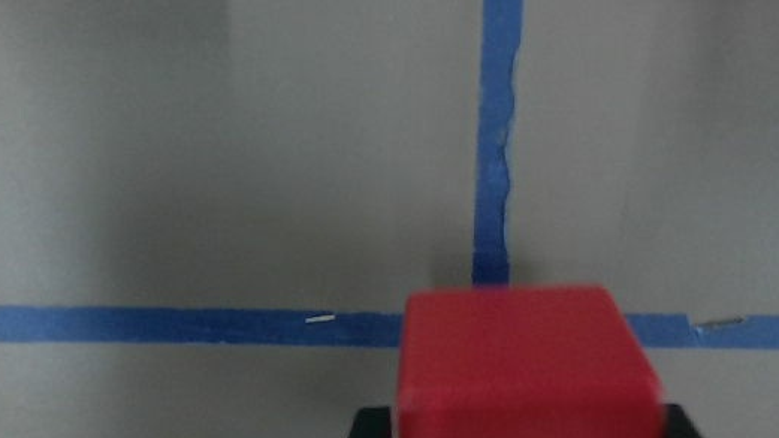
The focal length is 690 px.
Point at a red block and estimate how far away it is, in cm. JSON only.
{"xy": [530, 404], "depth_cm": 12.6}
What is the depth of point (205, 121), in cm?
17.3
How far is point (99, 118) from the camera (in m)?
0.17
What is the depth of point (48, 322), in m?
0.18
